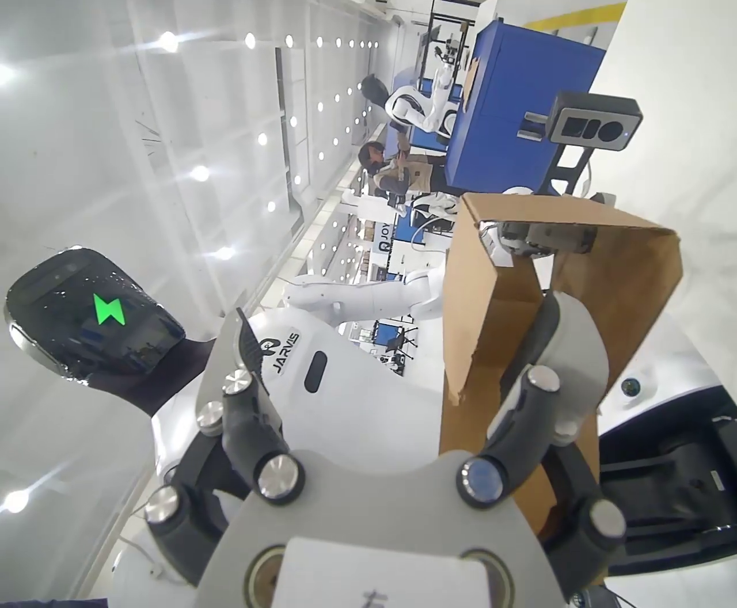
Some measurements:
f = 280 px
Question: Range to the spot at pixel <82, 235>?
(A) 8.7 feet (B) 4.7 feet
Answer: A

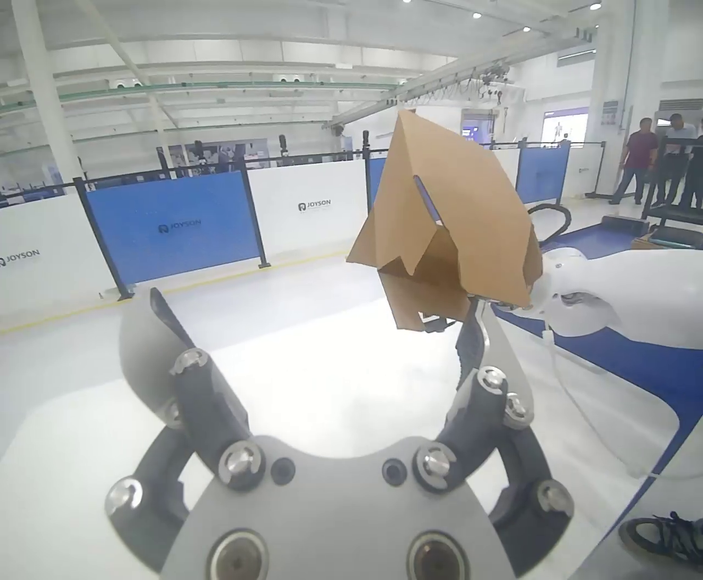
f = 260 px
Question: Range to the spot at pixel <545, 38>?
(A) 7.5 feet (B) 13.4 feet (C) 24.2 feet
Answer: B

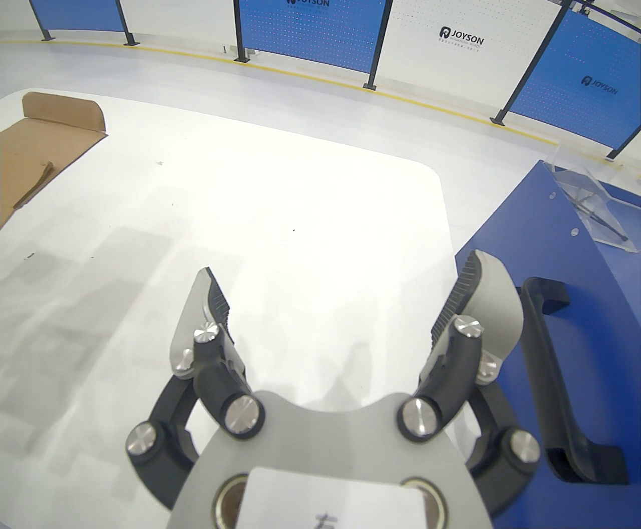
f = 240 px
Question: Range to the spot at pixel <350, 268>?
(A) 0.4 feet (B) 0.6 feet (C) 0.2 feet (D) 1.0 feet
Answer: D

